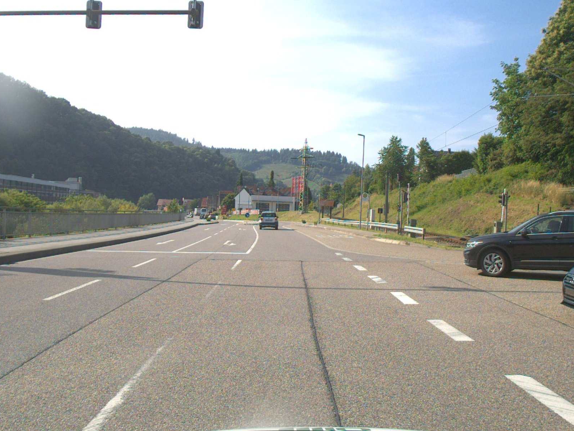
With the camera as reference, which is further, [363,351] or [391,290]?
[391,290]

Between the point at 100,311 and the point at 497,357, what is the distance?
5679mm

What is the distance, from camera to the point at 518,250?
14.5m

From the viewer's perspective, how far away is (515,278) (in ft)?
46.7

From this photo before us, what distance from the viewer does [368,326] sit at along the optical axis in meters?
8.08

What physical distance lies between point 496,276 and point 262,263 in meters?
6.68

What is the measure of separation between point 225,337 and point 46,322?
102 inches

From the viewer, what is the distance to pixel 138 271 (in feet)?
48.5

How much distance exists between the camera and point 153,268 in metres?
15.6

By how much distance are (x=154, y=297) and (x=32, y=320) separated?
8.22ft

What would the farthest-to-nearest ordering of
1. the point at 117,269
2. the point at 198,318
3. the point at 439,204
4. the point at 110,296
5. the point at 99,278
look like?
the point at 439,204
the point at 117,269
the point at 99,278
the point at 110,296
the point at 198,318

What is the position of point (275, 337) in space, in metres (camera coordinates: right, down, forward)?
(-0.14, 1.45, 7.29)

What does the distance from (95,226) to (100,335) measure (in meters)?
28.6

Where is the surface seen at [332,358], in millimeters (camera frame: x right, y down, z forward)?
(482, 1440, 6114)

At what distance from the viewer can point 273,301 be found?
1032 centimetres

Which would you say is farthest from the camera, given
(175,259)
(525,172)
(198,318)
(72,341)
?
(525,172)

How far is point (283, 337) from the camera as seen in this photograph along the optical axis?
23.8 feet

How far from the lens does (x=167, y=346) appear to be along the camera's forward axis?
6756 mm

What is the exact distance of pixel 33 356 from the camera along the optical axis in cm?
613

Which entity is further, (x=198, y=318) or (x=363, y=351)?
(x=198, y=318)

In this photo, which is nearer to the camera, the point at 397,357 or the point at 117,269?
the point at 397,357

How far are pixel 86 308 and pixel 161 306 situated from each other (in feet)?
3.75

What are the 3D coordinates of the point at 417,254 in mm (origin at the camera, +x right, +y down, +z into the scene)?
(4943, 1407, 21876)
